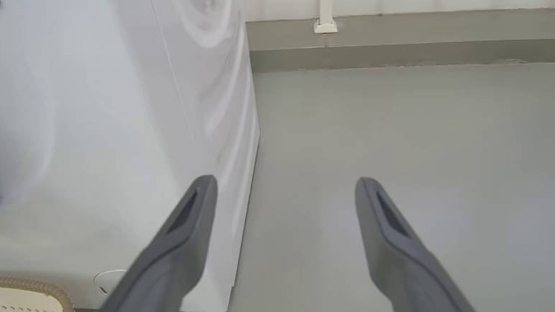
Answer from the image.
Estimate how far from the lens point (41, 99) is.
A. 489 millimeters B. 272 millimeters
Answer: B.
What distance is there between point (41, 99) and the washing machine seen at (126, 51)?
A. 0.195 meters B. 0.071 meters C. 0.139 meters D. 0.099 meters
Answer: D.
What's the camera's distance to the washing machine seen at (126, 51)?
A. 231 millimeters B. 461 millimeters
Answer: A.
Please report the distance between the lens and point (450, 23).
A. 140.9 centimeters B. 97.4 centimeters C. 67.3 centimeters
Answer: B.
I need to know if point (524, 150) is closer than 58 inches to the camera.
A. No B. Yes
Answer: B.
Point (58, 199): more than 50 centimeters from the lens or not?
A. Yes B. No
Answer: B.
